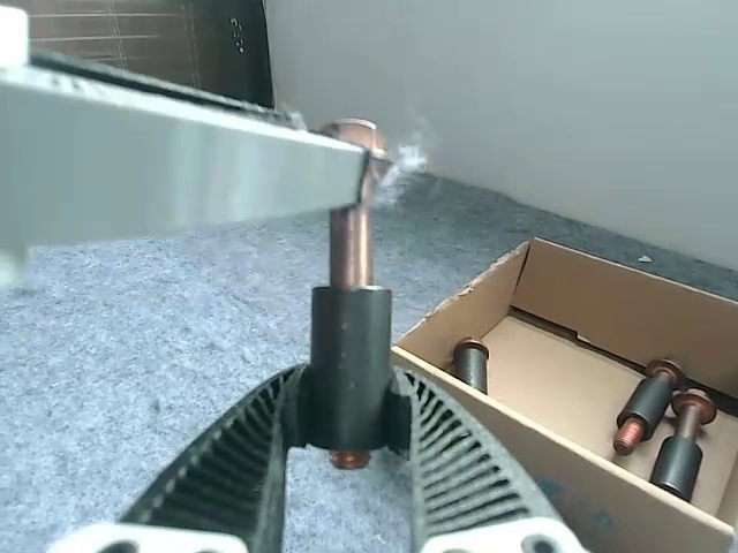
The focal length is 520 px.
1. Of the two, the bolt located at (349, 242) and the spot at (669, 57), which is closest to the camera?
bolt located at (349, 242)
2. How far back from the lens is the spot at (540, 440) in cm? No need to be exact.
21
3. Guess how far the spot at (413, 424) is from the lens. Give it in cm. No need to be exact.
10
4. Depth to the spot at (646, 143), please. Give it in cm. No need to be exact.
42
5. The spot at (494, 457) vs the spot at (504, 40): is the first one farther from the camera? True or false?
false
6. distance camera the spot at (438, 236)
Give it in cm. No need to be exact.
46
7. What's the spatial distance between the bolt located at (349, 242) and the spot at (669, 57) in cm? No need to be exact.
38
